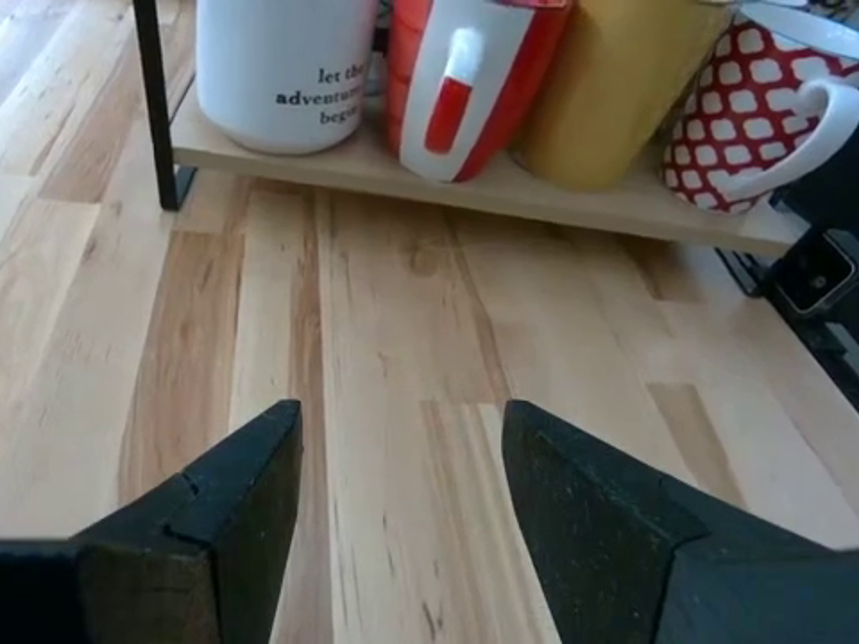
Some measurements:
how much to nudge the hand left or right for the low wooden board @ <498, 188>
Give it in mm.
Laterally, the low wooden board @ <498, 188> lies away from the gripper tips by 76 millimetres right.
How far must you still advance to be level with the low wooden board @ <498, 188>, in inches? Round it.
Counting only the direction the gripper points, the low wooden board @ <498, 188> is ahead of the jaw tips by 11 inches.
